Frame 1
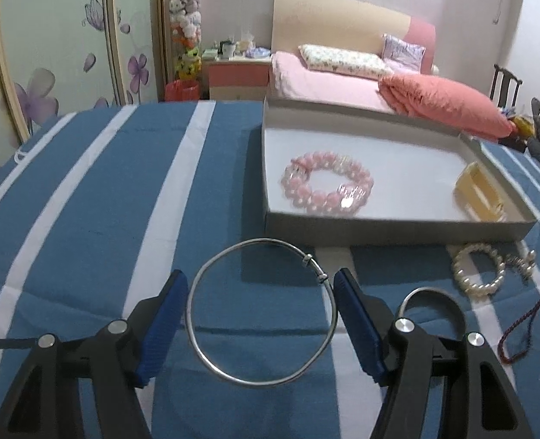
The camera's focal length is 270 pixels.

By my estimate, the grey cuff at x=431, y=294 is 169 mm from the camera.
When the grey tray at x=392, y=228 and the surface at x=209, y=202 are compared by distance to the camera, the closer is the grey tray at x=392, y=228.
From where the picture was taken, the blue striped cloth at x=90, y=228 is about 190 mm away.
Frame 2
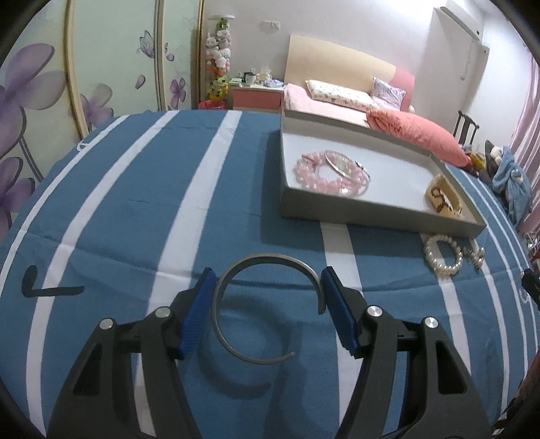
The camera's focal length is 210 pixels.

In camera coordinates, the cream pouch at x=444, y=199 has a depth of 216 mm.
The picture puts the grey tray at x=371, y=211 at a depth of 174 mm.
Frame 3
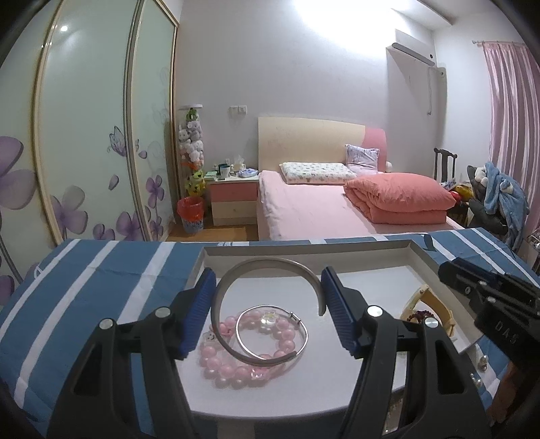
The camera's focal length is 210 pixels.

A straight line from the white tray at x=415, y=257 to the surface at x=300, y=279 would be 194 mm long.
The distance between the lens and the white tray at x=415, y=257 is 268 mm.
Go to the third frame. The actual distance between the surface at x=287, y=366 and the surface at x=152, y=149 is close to 1784 mm.
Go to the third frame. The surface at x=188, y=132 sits 1711 mm from the camera.
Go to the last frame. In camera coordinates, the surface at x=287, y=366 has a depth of 149 mm.
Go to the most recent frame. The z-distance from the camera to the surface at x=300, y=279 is 260 mm.
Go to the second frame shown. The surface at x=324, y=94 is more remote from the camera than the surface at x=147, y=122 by 1151 mm.
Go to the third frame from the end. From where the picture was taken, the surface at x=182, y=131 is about 307 mm away.
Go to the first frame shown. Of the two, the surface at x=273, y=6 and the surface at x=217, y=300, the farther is the surface at x=273, y=6.
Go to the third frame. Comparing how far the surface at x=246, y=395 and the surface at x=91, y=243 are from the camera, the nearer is the surface at x=246, y=395.
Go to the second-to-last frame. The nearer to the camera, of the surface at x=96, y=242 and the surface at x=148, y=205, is the surface at x=96, y=242.
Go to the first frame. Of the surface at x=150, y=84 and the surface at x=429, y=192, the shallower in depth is the surface at x=429, y=192.
